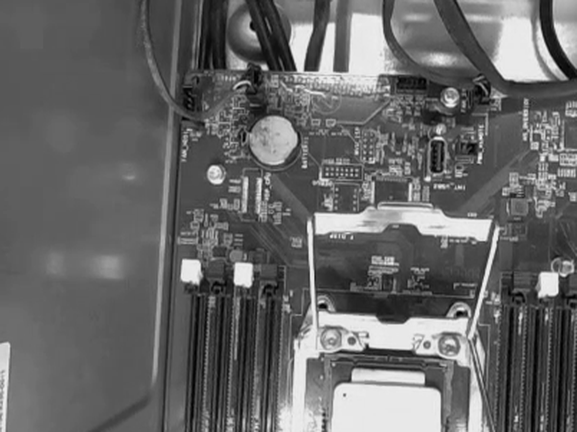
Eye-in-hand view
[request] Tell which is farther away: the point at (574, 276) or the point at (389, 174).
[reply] the point at (389, 174)
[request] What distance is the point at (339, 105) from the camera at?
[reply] 0.235 metres
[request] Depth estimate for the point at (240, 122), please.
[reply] 0.241 metres
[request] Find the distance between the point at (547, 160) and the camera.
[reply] 0.221 metres
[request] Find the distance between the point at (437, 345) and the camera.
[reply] 0.215 metres
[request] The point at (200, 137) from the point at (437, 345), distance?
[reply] 0.129 metres
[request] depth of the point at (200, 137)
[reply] 0.243 metres
